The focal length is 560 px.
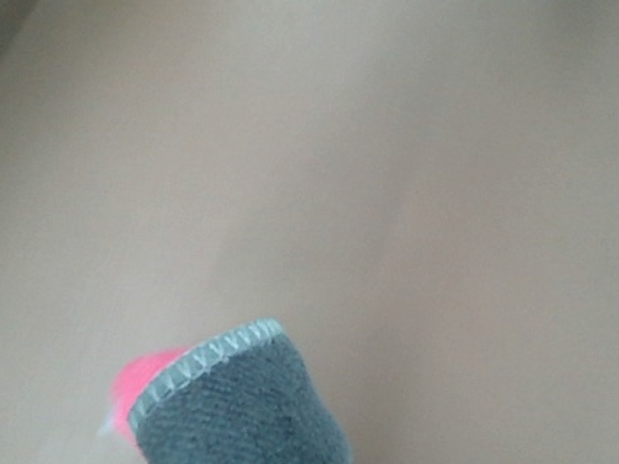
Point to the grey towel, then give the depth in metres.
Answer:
(245, 444), 0.112 metres

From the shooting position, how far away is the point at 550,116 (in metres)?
0.604

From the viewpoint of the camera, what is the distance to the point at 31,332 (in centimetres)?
42.6

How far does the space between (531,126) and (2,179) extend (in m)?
0.506

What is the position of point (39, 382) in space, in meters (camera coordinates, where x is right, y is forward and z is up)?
(-0.208, 0.415, -0.115)

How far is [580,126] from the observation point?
0.608m

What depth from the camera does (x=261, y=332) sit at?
0.418ft

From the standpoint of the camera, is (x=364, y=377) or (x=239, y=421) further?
(x=364, y=377)

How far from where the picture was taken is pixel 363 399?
46.2cm

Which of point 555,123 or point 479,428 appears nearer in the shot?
point 479,428

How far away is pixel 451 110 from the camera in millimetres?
581

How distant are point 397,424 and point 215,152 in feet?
0.936

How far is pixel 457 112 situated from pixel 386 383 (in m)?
0.284

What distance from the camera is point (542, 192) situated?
0.570m

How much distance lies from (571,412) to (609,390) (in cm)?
4.6

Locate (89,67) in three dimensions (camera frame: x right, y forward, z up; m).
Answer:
(-0.201, 0.516, 0.150)

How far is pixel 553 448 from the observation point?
1.576 feet

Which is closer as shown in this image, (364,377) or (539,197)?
(364,377)
